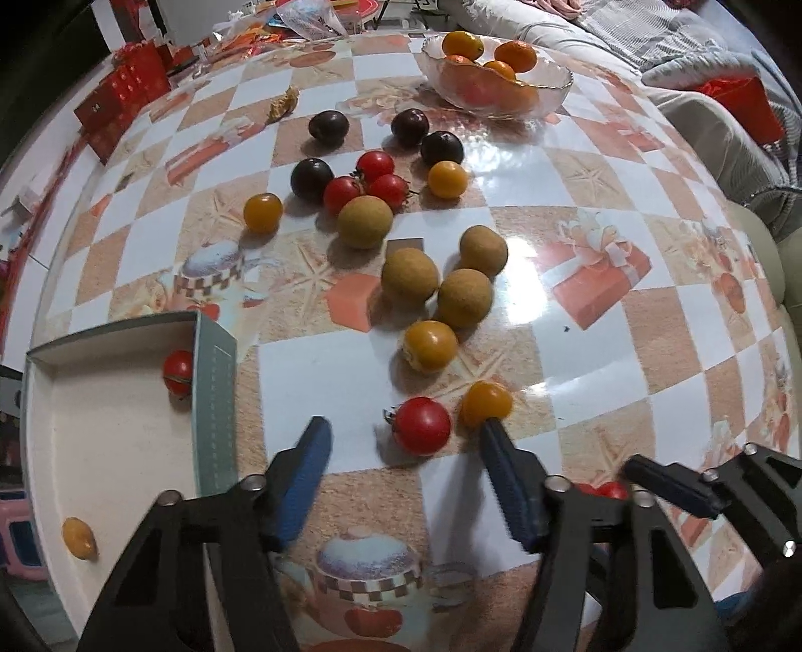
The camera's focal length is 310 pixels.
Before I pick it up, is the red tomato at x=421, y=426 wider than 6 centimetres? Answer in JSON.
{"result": false}

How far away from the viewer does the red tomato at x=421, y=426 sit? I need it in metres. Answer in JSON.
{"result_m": 0.112}

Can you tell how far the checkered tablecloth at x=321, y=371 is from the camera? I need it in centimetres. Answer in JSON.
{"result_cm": 13.6}

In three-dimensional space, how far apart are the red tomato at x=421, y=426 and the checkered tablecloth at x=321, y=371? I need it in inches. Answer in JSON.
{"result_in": 2.1}

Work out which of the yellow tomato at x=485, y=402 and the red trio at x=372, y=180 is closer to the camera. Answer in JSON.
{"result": "yellow tomato"}

